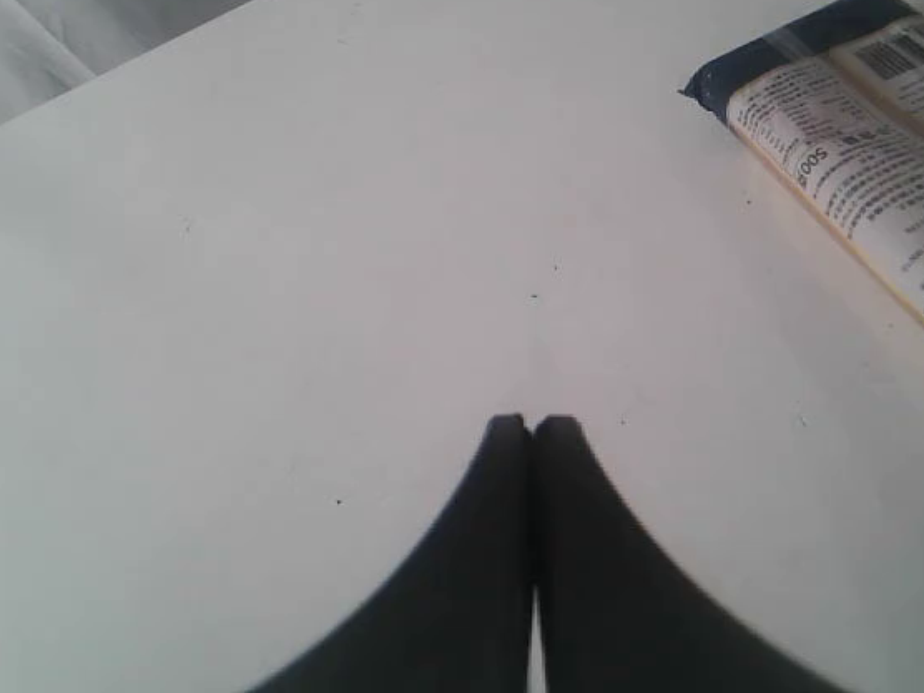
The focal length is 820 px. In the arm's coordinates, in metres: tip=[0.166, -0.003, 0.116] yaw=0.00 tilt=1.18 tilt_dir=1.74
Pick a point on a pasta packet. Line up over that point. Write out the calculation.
Pasta packet: pixel (906, 145)
Spot straight below the gripper: below the picture
Offset right in the picture ~ 0.093 m
Offset up in the picture ~ 0.150 m
Picture right, in the arm's axes = (cos(yaw), sin(yaw)) = (cos(0.00), sin(0.00)) = (1.000, 0.000)
Picture up, in the arm's axes = (-sin(yaw), cos(yaw)) = (0.000, 1.000)
Move = offset right * picture right + offset up * picture up = 0.093 * (1.000, 0.000) + 0.150 * (0.000, 1.000) = (0.093, 0.150) m
New position = tip + move = (0.166, -0.003) + (0.093, 0.150) = (0.259, 0.147) m
Distance to move = sqrt(0.093**2 + 0.150**2) = 0.176 m
Already lined up (within 0.02 m)? 0.176 >= 0.02, so no
